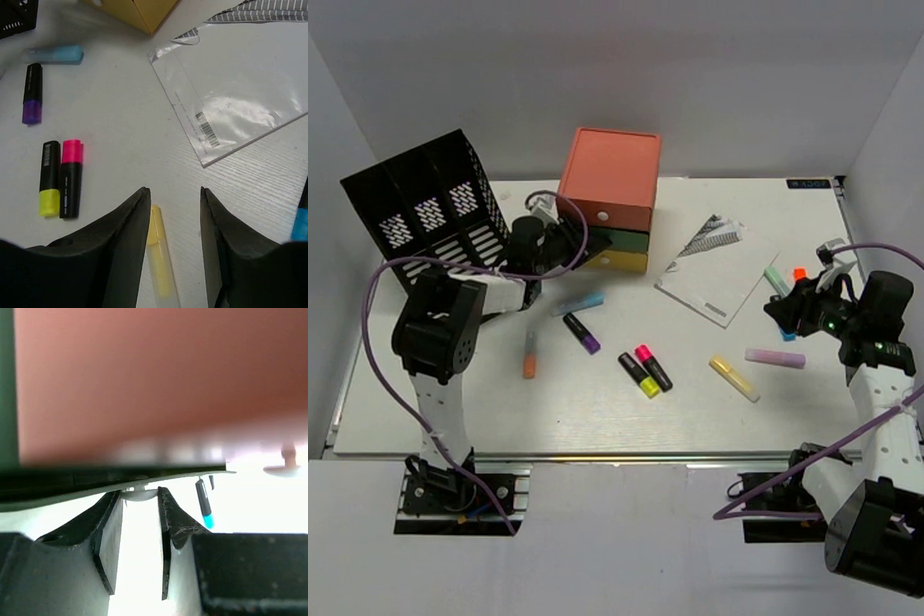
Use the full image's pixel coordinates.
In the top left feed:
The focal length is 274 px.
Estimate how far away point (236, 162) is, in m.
0.317
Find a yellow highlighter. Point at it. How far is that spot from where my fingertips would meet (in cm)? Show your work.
Where the fingertips would meet: at (174, 194), depth ≈ 14.9 cm
Yellow highlighter: at (160, 265), depth ≈ 29.6 cm
Ahead = object depth - fingertip depth = 29.6 - 14.9 = 14.7 cm
Right of the fingertips ≈ -2.2 cm
Down from the fingertips ≈ 9.3 cm
Straight-line distance = √(ahead² + right² + down²) = √(14.7² + (-2.2)² + 9.3²) = 17.5 cm
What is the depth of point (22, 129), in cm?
42.1
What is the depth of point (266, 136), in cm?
31.6
